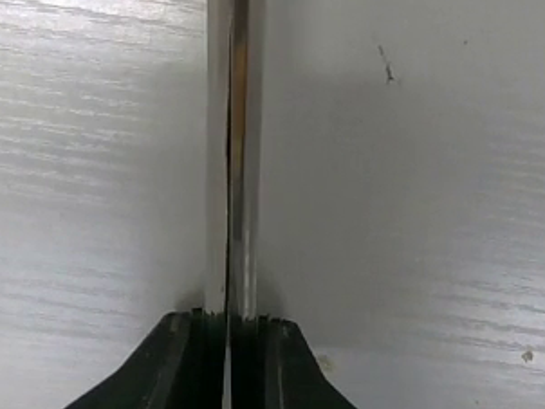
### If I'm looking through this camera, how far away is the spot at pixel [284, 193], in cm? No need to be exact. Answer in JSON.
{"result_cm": 14}

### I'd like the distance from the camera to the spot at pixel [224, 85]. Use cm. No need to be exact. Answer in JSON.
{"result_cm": 13}

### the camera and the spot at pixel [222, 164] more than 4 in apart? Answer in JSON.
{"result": true}

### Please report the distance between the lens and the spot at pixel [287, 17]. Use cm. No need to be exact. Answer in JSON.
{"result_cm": 13}

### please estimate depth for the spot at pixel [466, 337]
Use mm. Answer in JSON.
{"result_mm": 151}

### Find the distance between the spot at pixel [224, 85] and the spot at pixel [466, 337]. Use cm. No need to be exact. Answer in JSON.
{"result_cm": 7}

